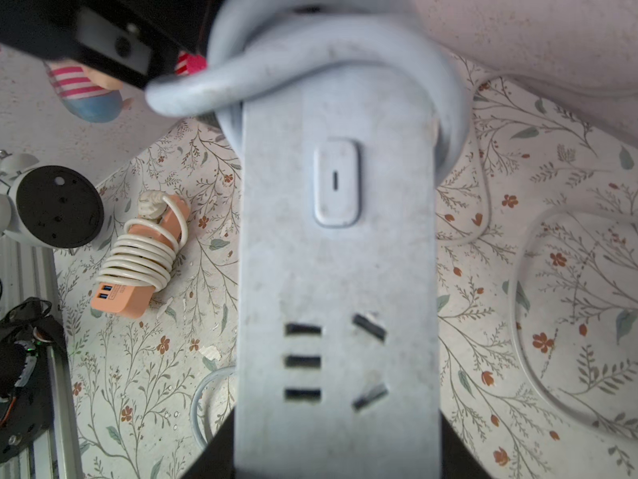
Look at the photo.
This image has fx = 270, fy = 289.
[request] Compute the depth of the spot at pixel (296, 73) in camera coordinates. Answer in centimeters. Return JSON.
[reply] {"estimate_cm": 6.3}
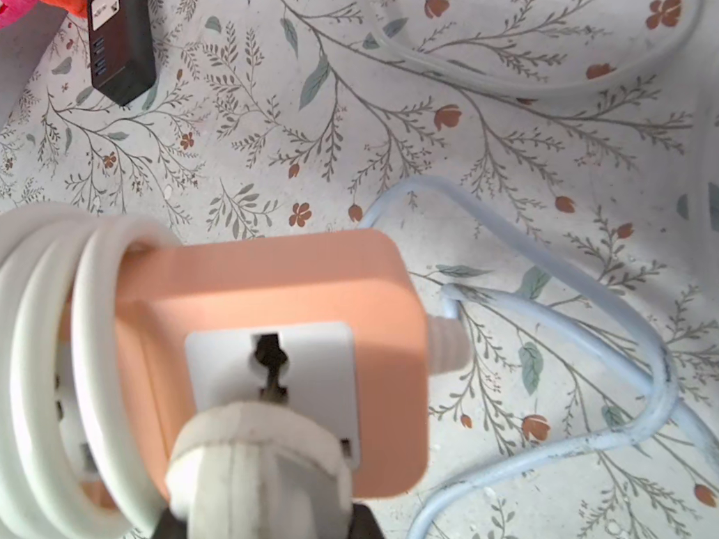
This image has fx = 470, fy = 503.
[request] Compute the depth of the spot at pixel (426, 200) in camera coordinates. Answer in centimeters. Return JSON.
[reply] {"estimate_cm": 28.9}
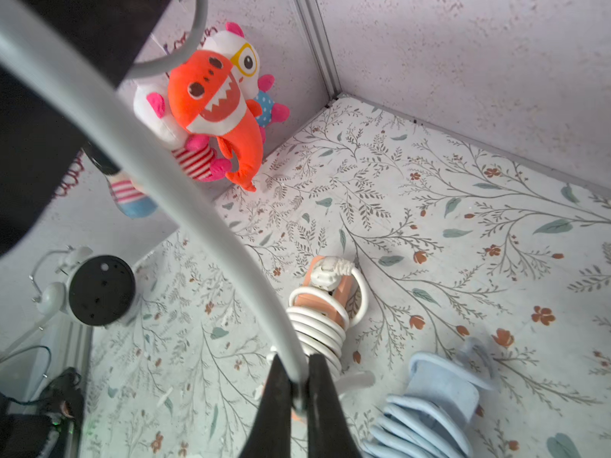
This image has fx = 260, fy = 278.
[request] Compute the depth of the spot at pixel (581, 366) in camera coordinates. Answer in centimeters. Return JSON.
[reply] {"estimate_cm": 21.9}
